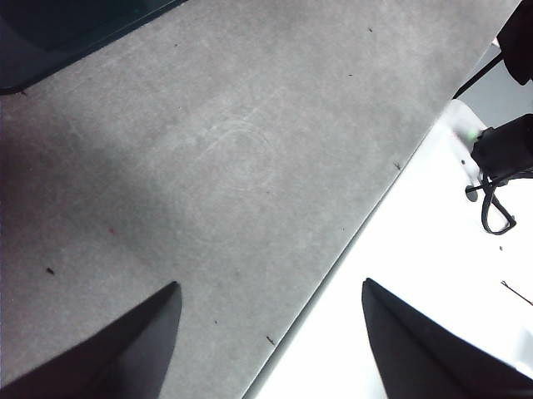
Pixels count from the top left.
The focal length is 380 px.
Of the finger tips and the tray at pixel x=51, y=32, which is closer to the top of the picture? The tray at pixel x=51, y=32 is nearer the top of the picture than the finger tips.
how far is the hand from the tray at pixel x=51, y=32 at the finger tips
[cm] The gap is 26.7 cm.
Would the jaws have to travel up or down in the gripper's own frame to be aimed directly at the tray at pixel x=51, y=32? Move up.
